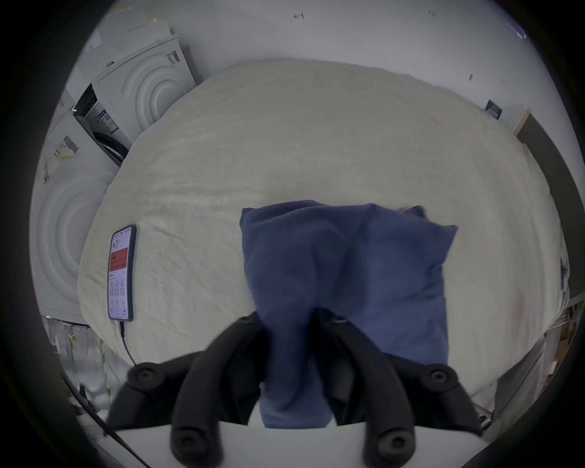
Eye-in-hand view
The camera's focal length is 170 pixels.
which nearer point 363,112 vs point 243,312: Point 243,312
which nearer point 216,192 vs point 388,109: Point 216,192
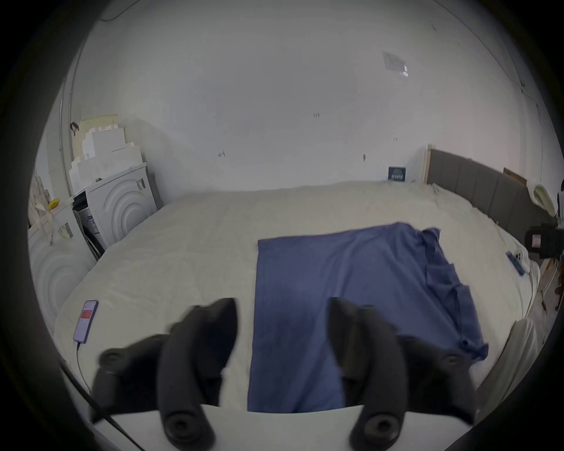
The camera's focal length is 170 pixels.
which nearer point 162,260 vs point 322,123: Point 162,260
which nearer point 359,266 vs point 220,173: Point 359,266
